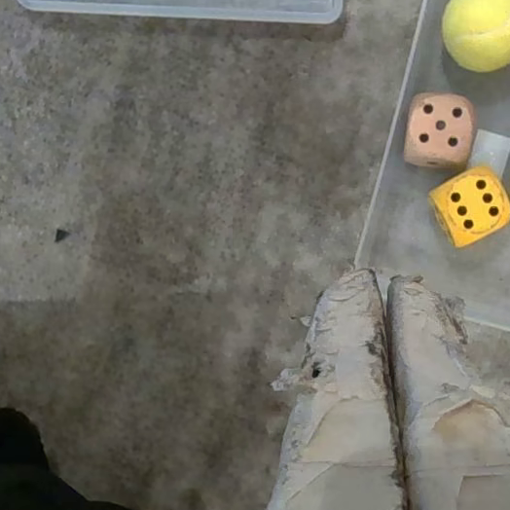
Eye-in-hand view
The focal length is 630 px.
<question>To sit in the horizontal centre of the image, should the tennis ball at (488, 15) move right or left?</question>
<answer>Left.</answer>
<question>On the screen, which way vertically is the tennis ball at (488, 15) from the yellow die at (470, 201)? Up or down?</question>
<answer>Up.</answer>
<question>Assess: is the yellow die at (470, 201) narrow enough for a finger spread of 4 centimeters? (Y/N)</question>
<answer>N.</answer>
